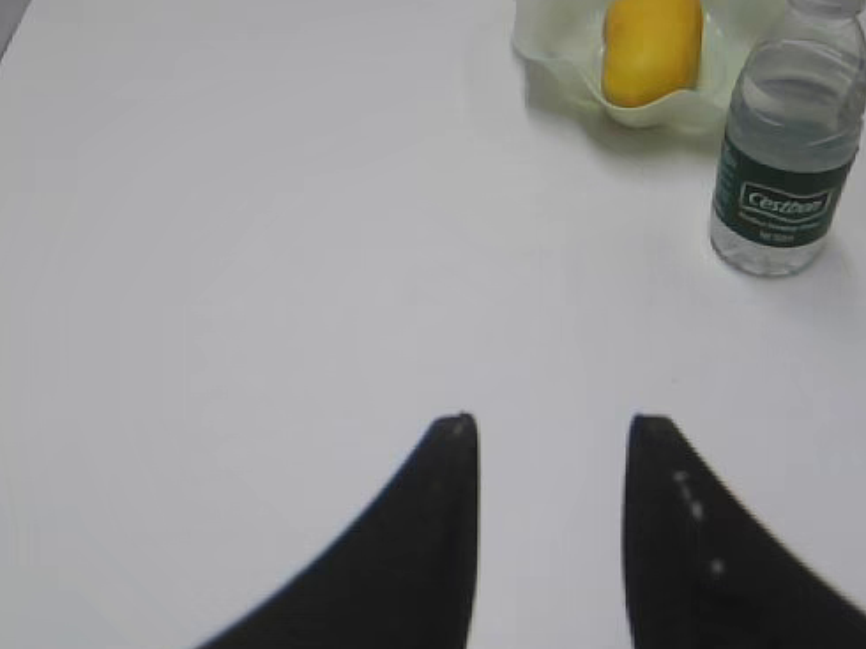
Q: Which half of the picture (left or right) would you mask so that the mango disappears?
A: right
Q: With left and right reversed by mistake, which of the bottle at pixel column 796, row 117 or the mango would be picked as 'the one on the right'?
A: the mango
